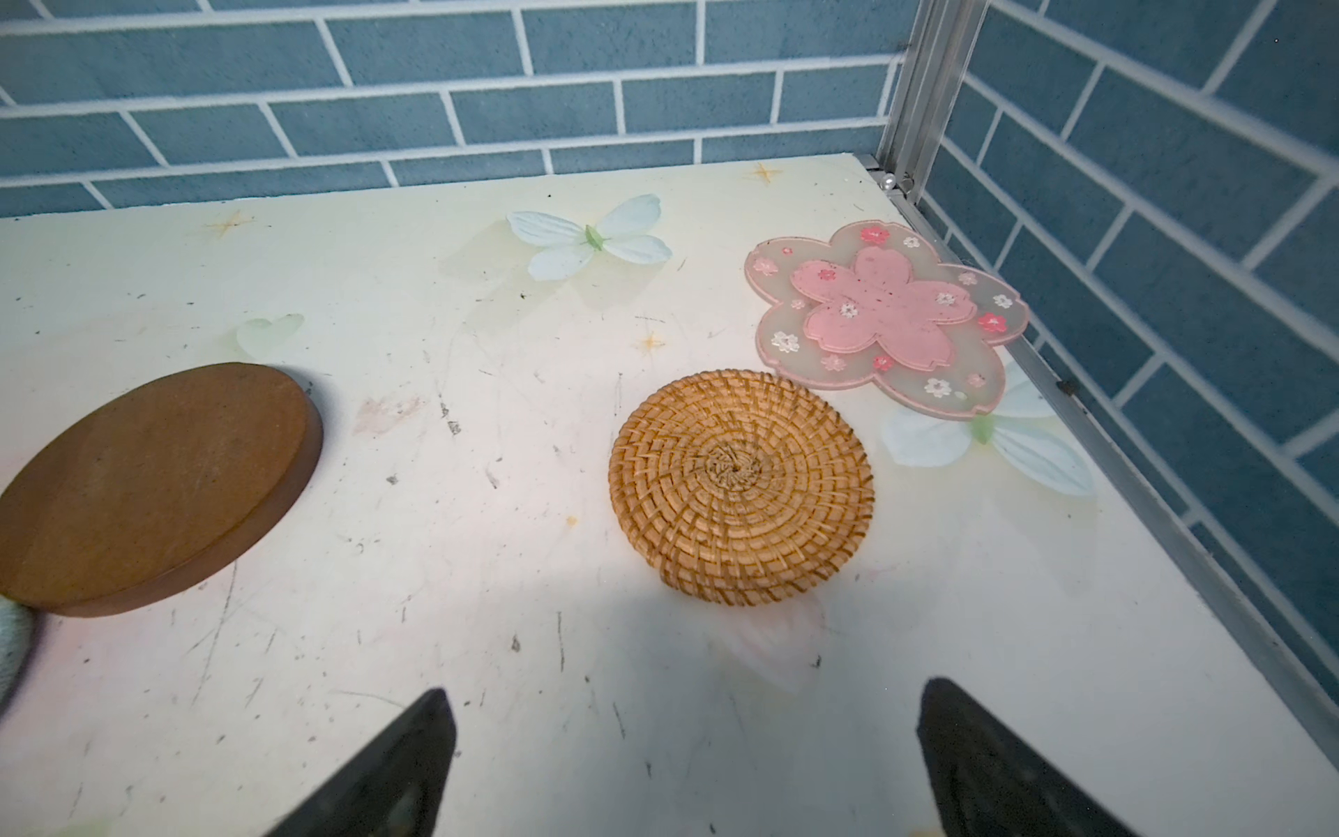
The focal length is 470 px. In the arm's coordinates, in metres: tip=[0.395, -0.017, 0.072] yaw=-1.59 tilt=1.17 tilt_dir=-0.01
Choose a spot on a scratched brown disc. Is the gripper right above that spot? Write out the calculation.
Scratched brown disc: at (178, 472)
Where the gripper would land: (680, 758)
Gap right in the image ≈ -0.203 m
Gap up in the image ≈ 0.093 m
Image right, in the arm's axes = (cos(yaw), sin(yaw)) = (cos(-1.59), sin(-1.59)) = (-0.019, -1.000)
Image up, in the arm's axes = (-sin(yaw), cos(yaw)) = (1.000, -0.019)
Move = gap right × image right + gap up × image up = -0.203 × (-0.019, -1.000) + 0.093 × (1.000, -0.019) = (0.097, 0.201) m
Target = tip + move = (0.395, -0.017) + (0.097, 0.201) = (0.492, 0.184) m
Distance to move = √(0.097² + 0.201²) = 0.223 m
Lined up (within 0.02 m)? 0.223 ≥ 0.02, so no
